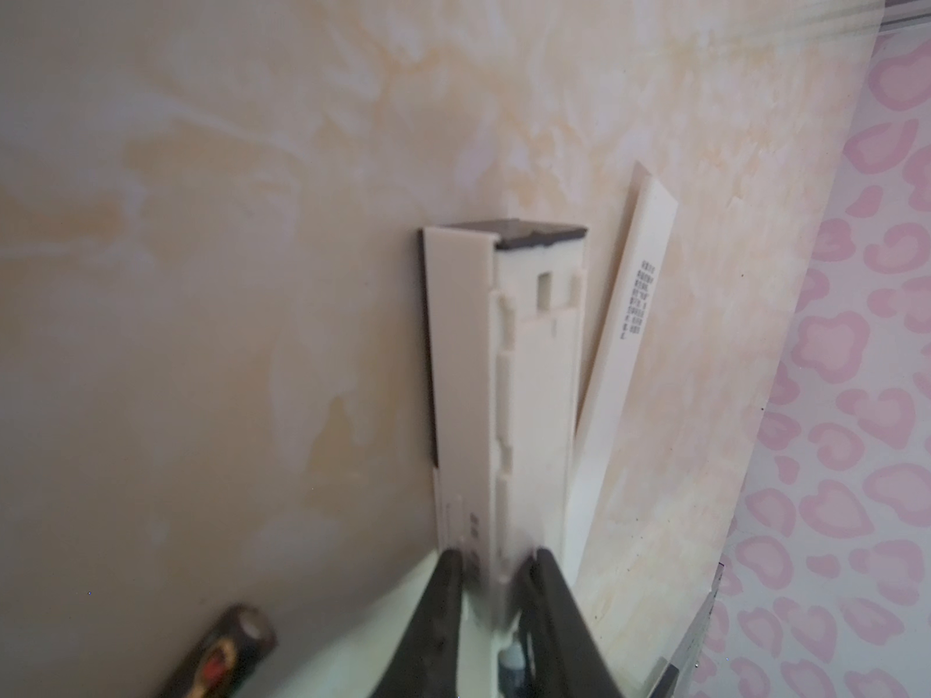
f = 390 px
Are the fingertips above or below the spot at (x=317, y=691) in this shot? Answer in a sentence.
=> The fingertips appear above the spot at (x=317, y=691) in the shot.
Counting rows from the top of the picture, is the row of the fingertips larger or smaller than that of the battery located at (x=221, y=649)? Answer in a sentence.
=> The row number is smaller for the fingertips.
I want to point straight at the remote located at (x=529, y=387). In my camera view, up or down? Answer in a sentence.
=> To aim directly at the remote located at (x=529, y=387), the end effector must shift, in its own camera frame, up.
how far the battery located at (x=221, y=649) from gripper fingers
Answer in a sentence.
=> From the end effector fingertips to the battery located at (x=221, y=649) it is 2.1 in.
